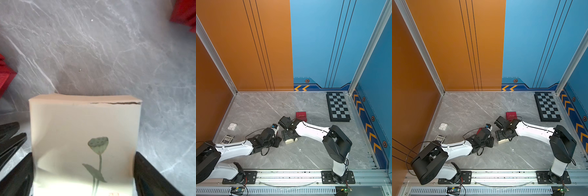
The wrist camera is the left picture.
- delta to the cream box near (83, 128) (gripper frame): left: 0.1 cm; up: 2.8 cm; forward: 0.4 cm
